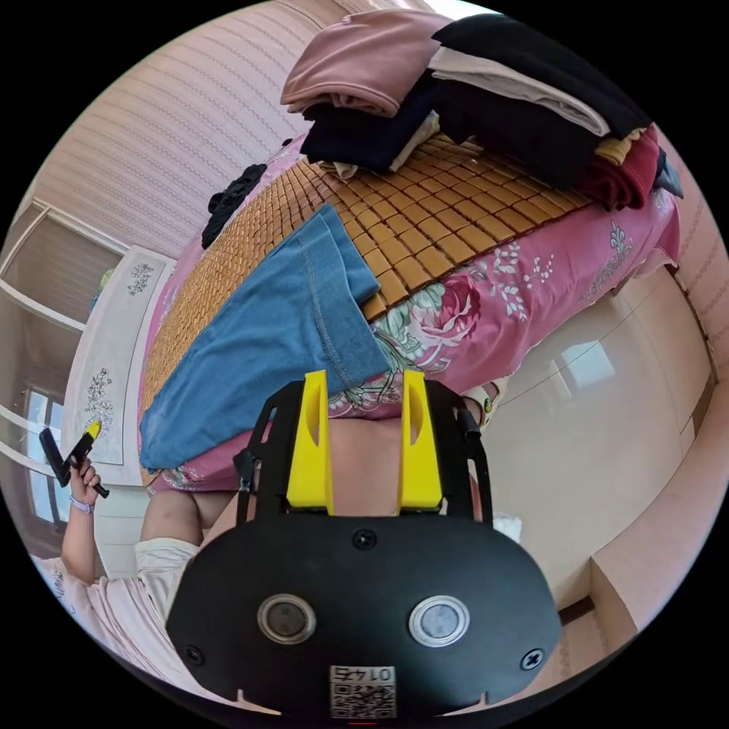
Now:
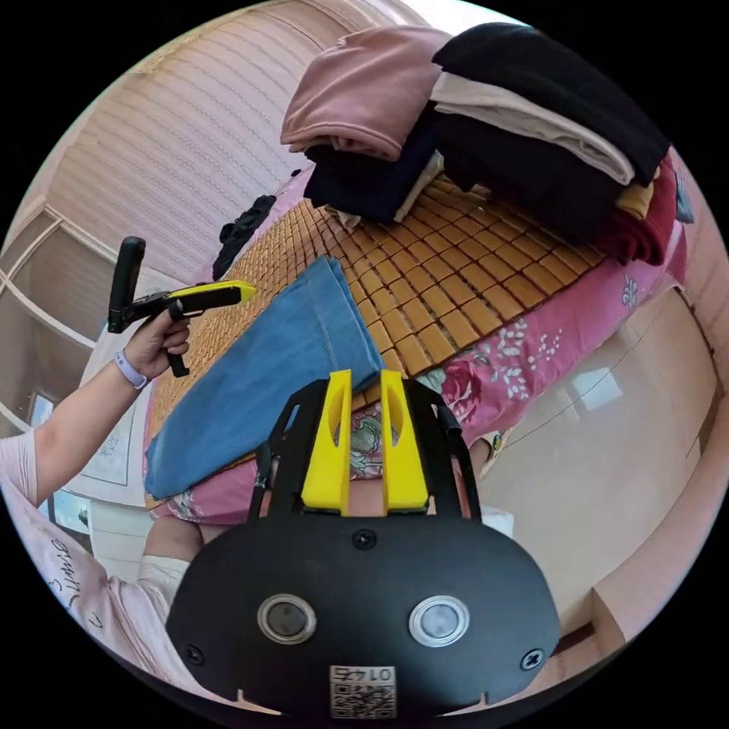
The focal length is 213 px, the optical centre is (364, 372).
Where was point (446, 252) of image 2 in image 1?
[441, 192]
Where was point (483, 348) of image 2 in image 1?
[479, 264]
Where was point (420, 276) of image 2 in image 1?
[416, 211]
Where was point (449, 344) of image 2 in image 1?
[446, 261]
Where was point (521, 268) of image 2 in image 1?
[511, 203]
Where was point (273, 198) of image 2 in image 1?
[264, 166]
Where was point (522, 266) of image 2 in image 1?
[513, 202]
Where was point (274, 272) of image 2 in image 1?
[267, 226]
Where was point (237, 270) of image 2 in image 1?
[227, 234]
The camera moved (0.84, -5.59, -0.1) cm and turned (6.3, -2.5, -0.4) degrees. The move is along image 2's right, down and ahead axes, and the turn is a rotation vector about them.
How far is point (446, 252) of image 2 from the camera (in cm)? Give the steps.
In image 1: (441, 192)
Lens distortion: too large to triangulate
Estimated depth ~ 21.3 cm
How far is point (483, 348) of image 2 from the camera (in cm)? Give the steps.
In image 1: (479, 264)
Lens distortion: too large to triangulate
Estimated depth ~ 16.6 cm
